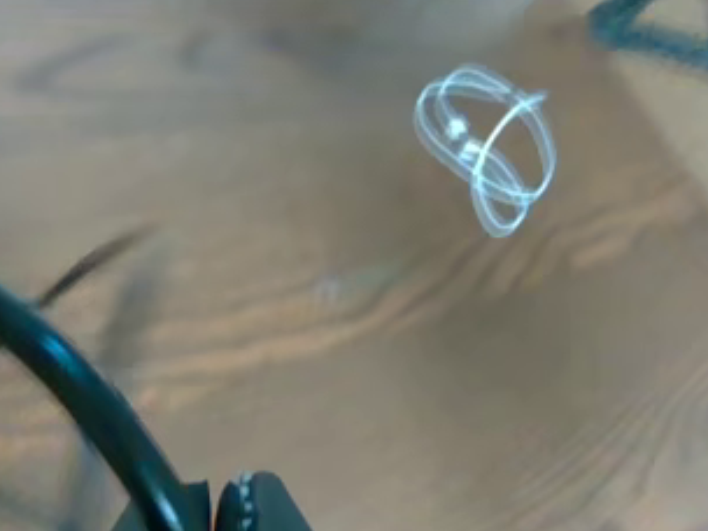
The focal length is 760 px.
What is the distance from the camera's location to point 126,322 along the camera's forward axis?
455mm

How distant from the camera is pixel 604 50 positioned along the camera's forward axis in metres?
0.958

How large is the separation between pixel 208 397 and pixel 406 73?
1.314 feet

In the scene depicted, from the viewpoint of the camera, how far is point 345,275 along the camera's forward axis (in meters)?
0.570

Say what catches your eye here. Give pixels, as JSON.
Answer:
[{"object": "black cable", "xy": [22, 331]}]

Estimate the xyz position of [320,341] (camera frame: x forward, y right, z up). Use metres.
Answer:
(0.529, -0.025, -0.052)

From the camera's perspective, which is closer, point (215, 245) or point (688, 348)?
point (215, 245)

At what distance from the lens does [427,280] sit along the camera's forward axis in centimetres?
61.4

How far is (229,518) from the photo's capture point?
0.082m

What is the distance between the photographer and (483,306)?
0.633 meters

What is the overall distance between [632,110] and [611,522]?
0.505 metres

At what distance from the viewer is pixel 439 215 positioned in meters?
0.658

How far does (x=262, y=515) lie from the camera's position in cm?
7.9

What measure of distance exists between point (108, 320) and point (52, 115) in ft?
0.515

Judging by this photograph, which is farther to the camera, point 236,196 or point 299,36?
point 299,36

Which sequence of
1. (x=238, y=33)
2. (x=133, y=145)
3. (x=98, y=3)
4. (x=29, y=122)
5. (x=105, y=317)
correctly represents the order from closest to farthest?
(x=105, y=317)
(x=29, y=122)
(x=133, y=145)
(x=98, y=3)
(x=238, y=33)

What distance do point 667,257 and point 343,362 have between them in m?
0.421

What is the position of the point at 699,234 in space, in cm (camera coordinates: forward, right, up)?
(86.1, 35.1, 3.4)
